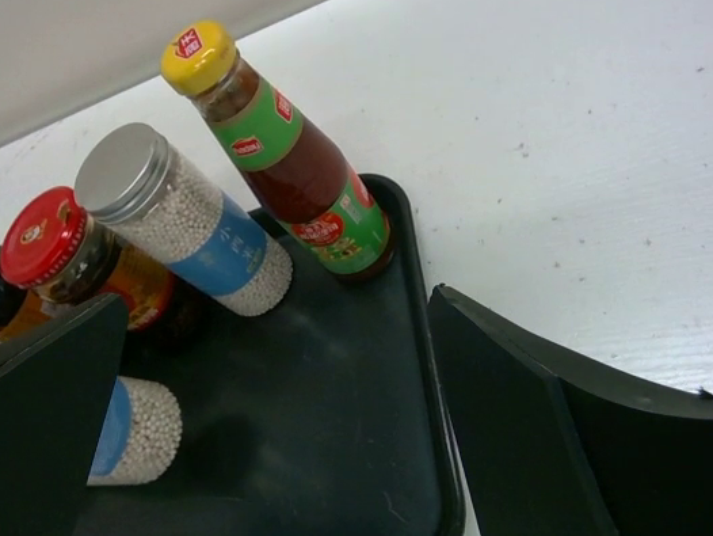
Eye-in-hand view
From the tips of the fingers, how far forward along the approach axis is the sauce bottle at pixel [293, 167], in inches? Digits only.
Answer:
4
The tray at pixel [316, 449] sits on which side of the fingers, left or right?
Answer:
right
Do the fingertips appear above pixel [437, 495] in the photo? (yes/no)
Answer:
yes
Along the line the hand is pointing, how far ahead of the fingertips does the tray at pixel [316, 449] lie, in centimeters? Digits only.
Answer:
2
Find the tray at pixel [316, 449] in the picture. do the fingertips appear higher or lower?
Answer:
higher
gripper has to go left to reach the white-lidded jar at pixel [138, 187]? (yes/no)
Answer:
yes
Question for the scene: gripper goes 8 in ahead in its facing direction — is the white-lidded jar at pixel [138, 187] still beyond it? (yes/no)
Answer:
no
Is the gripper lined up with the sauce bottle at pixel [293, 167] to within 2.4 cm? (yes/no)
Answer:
no
